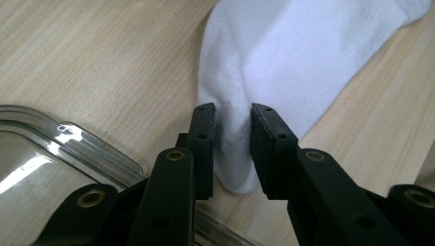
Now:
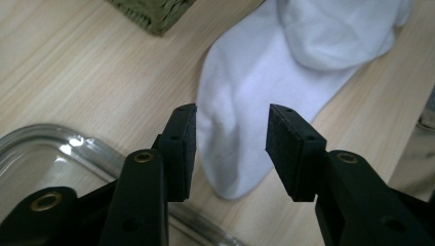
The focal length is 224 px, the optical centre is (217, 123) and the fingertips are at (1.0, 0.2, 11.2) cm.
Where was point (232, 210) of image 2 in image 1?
[240, 206]
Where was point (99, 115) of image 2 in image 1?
[76, 94]
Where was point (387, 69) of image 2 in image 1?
[421, 37]
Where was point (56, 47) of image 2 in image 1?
[18, 8]
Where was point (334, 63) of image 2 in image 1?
[364, 25]
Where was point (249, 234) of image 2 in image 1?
[260, 232]
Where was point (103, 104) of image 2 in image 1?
[81, 80]
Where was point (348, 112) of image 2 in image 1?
[374, 89]
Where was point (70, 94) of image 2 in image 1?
[39, 68]
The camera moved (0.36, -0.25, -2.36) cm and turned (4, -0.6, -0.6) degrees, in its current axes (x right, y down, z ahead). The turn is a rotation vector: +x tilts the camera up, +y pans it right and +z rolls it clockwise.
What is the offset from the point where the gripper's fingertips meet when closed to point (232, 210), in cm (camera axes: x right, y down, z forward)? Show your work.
In image 1: (240, 206)
Lens distortion: small
Corrected for the turn = (240, 206) rotated by (-4, 0.6, 0.6) degrees = (242, 225)
Disparity in y = 225 − 210 = 15 px
Pixels from centre = 225 − 123 = 102 px
Depth = (focal length × move down − pixels from centre × move ahead) ÷ disparity = (224 × (-0.25) − 102 × (-2.36)) ÷ 15 = (-56 − (-240.72)) ÷ 15 = 184.72 ÷ 15 = 12.3 cm
Right of the camera = (x − centre x) × depth ÷ focal length = (232 − 217) × 12.3 ÷ 224 = 0.8 cm
Down from the camera = (y − centre y) × depth ÷ focal length = (210 − 123) × 12.3 ÷ 224 = 4.8 cm
Offset = (right, down, depth) − fingertips = (0.8, 4.8, 12.3) − (1.0, 0.2, 11.2) = (-0.2, 4.6, 1.1) cm
Between the fingers? no
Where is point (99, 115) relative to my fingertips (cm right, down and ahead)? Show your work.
In image 1: (76, 94)
Lens distortion: small
Corrected for the turn = (76, 94) rotated by (-4, 0.6, 0.6) degrees = (80, 108)
Disparity in x = 80 − 99 = -19 px
Pixels from centre = 80 − 217 = -137 px
Depth = (focal length × move right − pixels from centre × move ahead) ÷ disparity = (224 × 0.36 − (-137) × (-2.36)) ÷ (-19) = (80.64 − 323.32) ÷ (-19) = -242.68 ÷ (-19) = 12.8 cm
Right of the camera = (x − centre x) × depth ÷ focal length = (99 − 217) × 12.8 ÷ 224 = -6.7 cm
Down from the camera = (y − centre y) × depth ÷ focal length = (115 − 123) × 12.8 ÷ 224 = -0.5 cm
Offset = (right, down, depth) − fingertips = (-6.7, -0.5, 12.8) − (1.0, 0.2, 11.2) = (-7.7, -0.7, 1.6) cm
Between the fingers? no
